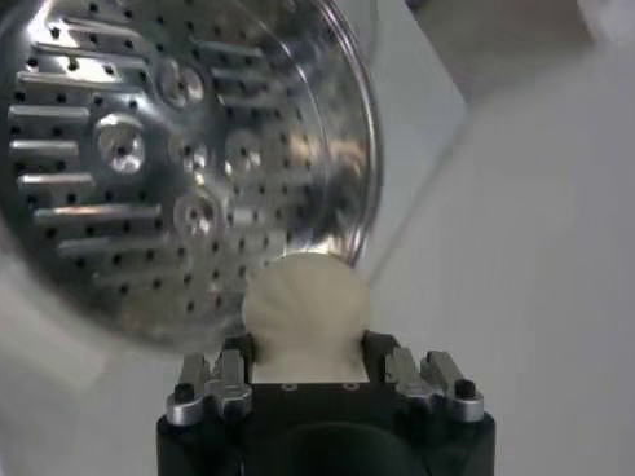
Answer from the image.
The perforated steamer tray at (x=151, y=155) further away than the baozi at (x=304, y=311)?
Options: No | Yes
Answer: Yes
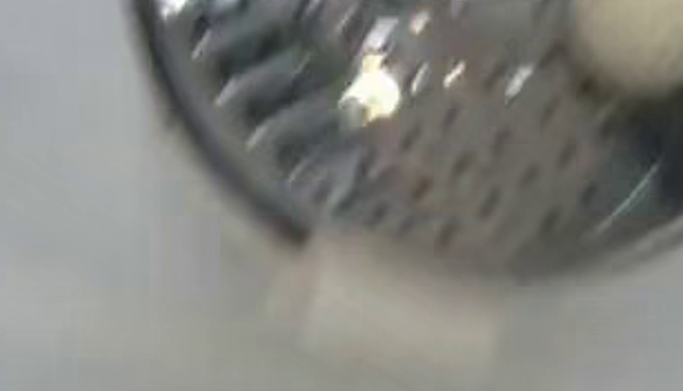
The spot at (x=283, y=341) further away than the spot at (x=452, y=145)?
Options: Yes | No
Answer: Yes
